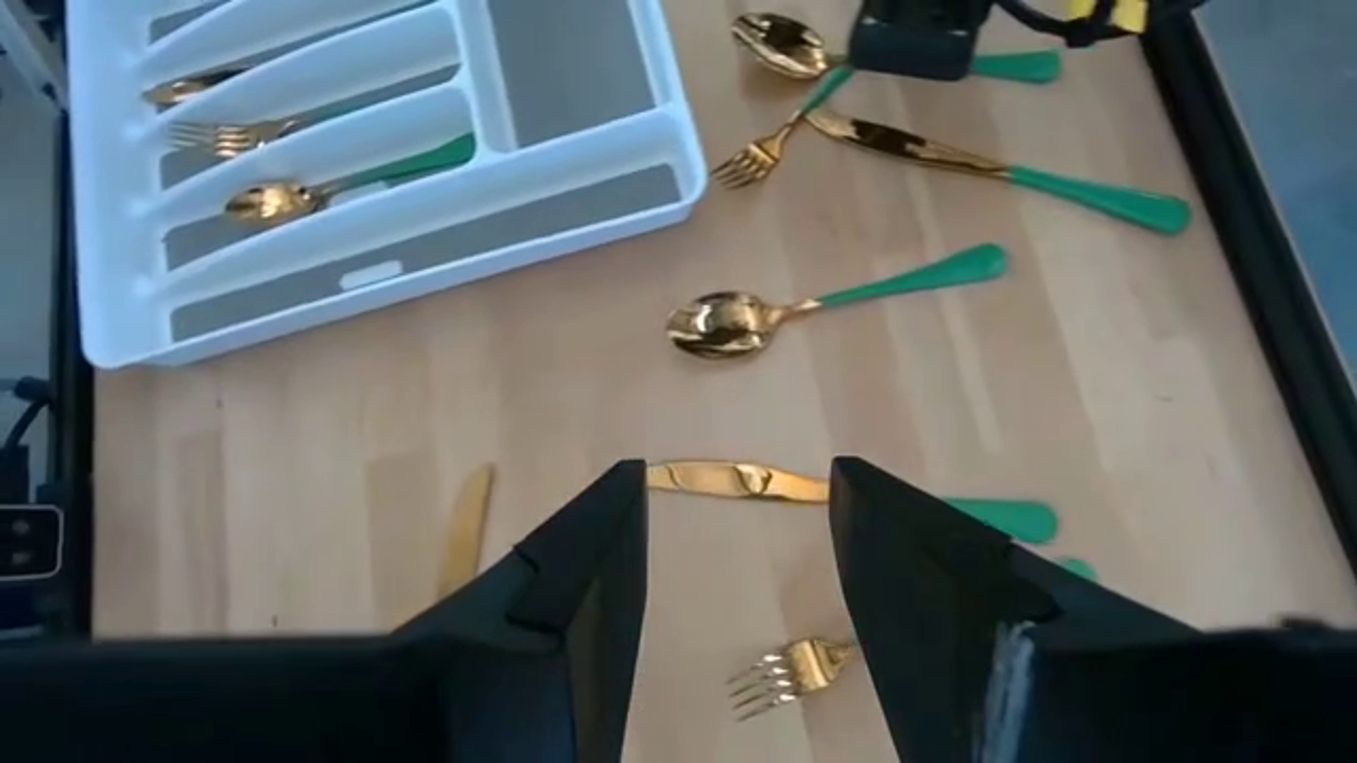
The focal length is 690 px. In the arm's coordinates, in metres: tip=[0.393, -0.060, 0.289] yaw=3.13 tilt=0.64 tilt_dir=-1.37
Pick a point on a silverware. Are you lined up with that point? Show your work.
Silverware: at (1156, 210)
Spot straight below the gripper: (776, 548)
Gap right in the picture ≈ 0.223 m
Gap up in the picture ≈ 0.189 m
Picture right, in the arm's axes = (cos(yaw), sin(yaw)) = (cos(3.13), sin(3.13)) = (-1.000, 0.012)
Picture up, in the arm's axes = (-sin(yaw), cos(yaw)) = (-0.012, -1.000)
Move = gap right * picture right + gap up * picture up = 0.223 * (-1.000, 0.012) + 0.189 * (-0.012, -1.000) = (-0.225, -0.186) m
New position = tip + move = (0.393, -0.060) + (-0.225, -0.186) = (0.168, -0.246) m
Distance to move = sqrt((-0.225)^2 + (-0.186)^2) = 0.292 m
Lined up (within 0.02 m)? 0.292 >= 0.02, so no
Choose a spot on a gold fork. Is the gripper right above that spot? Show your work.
Gold fork: at (794, 670)
Spot straight below the gripper: (776, 548)
Gap right in the picture ≈ 0.008 m
Gap up in the picture ≈ -0.064 m
Picture right, in the arm's axes = (cos(yaw), sin(yaw)) = (cos(3.13), sin(3.13)) = (-1.000, 0.012)
Picture up, in the arm's axes = (-sin(yaw), cos(yaw)) = (-0.012, -1.000)
Move = gap right * picture right + gap up * picture up = 0.008 * (-1.000, 0.012) + (-0.064) * (-0.012, -1.000) = (-0.007, 0.064) m
New position = tip + move = (0.393, -0.060) + (-0.007, 0.064) = (0.386, 0.004) m
Distance to move = sqrt((-0.007)^2 + 0.064^2) = 0.064 m
Lined up (within 0.02 m)? 0.064 >= 0.02, so no
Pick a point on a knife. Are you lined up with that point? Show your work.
Knife: at (700, 477)
Spot straight below the gripper: (776, 548)
Gap right in the picture ≈ -0.042 m
Gap up in the picture ≈ 0.040 m
Picture right, in the arm's axes = (cos(yaw), sin(yaw)) = (cos(3.13), sin(3.13)) = (-1.000, 0.012)
Picture up, in the arm's axes = (-sin(yaw), cos(yaw)) = (-0.012, -1.000)
Move = gap right * picture right + gap up * picture up = -0.042 * (-1.000, 0.012) + 0.040 * (-0.012, -1.000) = (0.042, -0.041) m
New position = tip + move = (0.393, -0.060) + (0.042, -0.041) = (0.435, -0.101) m
Distance to move = sqrt(0.042^2 + (-0.041)^2) = 0.059 m
Lined up (within 0.02 m)? 0.059 >= 0.02, so no
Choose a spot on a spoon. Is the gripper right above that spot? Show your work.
Spoon: at (724, 327)
Spot straight below the gripper: (776, 548)
Gap right in the picture ≈ -0.026 m
Gap up in the picture ≈ 0.125 m
Picture right, in the arm's axes = (cos(yaw), sin(yaw)) = (cos(3.13), sin(3.13)) = (-1.000, 0.012)
Picture up, in the arm's axes = (-sin(yaw), cos(yaw)) = (-0.012, -1.000)
Move = gap right * picture right + gap up * picture up = -0.026 * (-1.000, 0.012) + 0.125 * (-0.012, -1.000) = (0.024, -0.125) m
New position = tip + move = (0.393, -0.060) + (0.024, -0.125) = (0.417, -0.185) m
Distance to move = sqrt(0.024^2 + (-0.125)^2) = 0.127 m
Lined up (within 0.02 m)? 0.127 >= 0.02, so no
